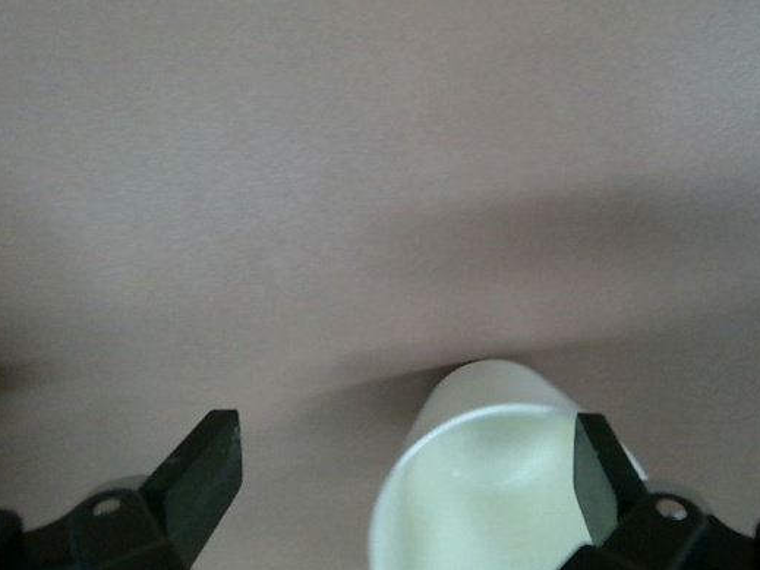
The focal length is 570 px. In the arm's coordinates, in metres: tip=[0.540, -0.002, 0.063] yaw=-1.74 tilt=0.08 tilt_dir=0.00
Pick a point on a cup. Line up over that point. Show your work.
Cup: pixel (475, 500)
Spot straight below the gripper: (406, 443)
Offset right in the image ≈ 0.021 m
Offset up in the image ≈ -0.046 m
Image right, in the arm's axes = (cos(yaw), sin(yaw)) = (cos(-1.74), sin(-1.74)) = (-0.168, -0.986)
Image up, in the arm's axes = (-sin(yaw), cos(yaw)) = (0.986, -0.168)
Move = offset right · image right + offset up · image up = 0.021 · (-0.168, -0.986) + (-0.046) · (0.986, -0.168) = (-0.049, -0.013) m
New position = tip + move = (0.540, -0.002) + (-0.049, -0.013) = (0.491, -0.015) m
Distance to move = √((-0.049)² + (-0.013)²) = 0.051 m
Lined up before the move (within 0.02 m)? 0.051 ≥ 0.02, so no
